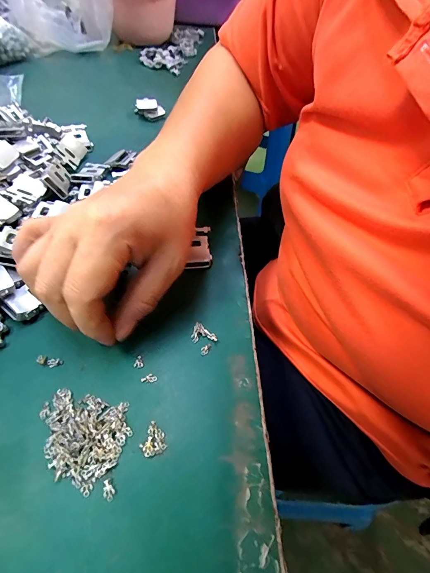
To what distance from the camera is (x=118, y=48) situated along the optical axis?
526mm

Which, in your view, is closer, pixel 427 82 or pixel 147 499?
pixel 427 82

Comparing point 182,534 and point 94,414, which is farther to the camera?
point 94,414

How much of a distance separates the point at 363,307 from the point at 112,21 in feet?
1.902

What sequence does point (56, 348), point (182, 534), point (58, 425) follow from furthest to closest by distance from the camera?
1. point (56, 348)
2. point (58, 425)
3. point (182, 534)

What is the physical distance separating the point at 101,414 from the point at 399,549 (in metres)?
1.018

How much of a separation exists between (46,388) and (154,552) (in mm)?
105

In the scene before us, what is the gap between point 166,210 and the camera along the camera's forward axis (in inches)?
7.01

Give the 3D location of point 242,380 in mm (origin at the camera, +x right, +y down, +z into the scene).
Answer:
(17, 59, 195)

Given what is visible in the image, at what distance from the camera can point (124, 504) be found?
0.153 m

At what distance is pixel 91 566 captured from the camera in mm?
139

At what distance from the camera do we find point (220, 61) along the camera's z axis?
271 millimetres

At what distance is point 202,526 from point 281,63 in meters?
0.304

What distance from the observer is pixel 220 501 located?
15.6 cm

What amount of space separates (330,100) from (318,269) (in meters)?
0.104

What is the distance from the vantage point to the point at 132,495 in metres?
0.156

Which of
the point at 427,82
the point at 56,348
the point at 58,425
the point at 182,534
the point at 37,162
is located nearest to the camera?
the point at 427,82

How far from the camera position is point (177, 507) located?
15.5cm

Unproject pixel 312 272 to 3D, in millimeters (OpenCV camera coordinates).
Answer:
(69, -10, 221)

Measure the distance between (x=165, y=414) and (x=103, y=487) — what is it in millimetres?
45

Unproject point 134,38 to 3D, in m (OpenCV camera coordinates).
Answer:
(-0.139, -0.430, 0.538)

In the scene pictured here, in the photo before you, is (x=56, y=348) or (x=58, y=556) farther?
(x=56, y=348)

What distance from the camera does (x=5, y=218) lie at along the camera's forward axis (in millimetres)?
244
